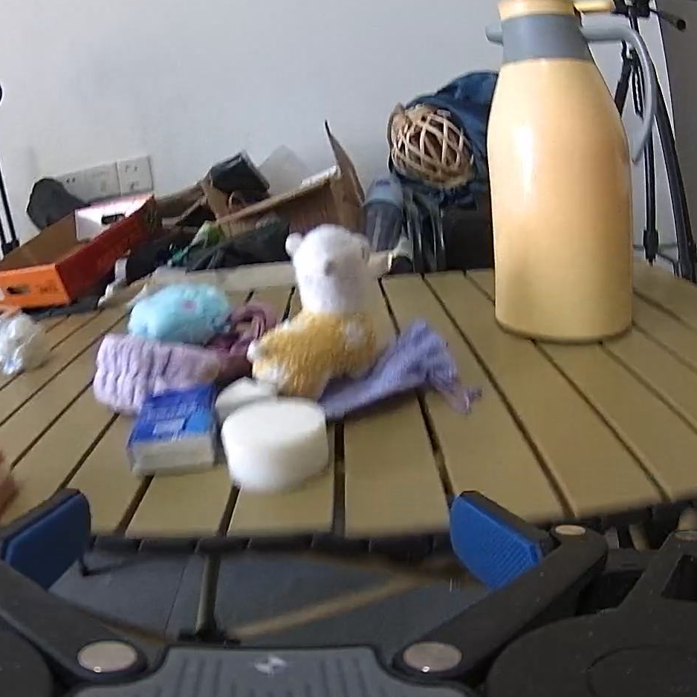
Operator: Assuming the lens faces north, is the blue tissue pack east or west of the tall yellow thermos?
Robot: west
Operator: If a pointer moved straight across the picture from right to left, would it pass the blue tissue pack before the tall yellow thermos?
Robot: no
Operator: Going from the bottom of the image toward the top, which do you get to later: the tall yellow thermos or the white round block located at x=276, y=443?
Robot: the tall yellow thermos
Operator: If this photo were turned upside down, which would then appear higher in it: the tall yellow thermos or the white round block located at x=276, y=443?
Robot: the white round block
